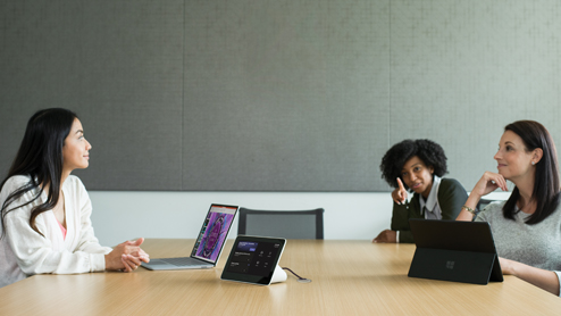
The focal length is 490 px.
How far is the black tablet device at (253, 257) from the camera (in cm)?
157.5
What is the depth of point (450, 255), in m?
1.601
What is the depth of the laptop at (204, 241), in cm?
193.4
